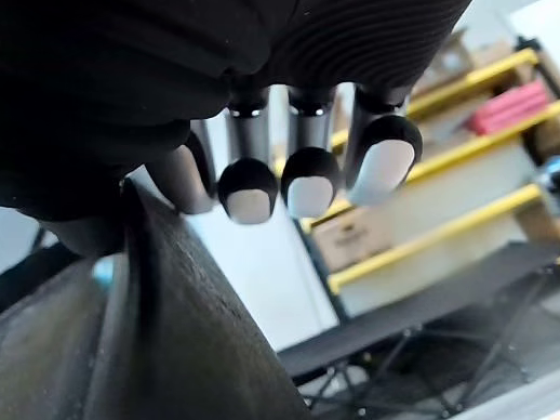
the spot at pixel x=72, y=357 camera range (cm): 6.0
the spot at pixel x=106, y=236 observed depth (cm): 8.1
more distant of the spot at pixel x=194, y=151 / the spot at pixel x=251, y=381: spot at pixel x=194, y=151
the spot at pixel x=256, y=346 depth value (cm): 7.4
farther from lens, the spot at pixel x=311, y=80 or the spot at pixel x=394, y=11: spot at pixel x=311, y=80
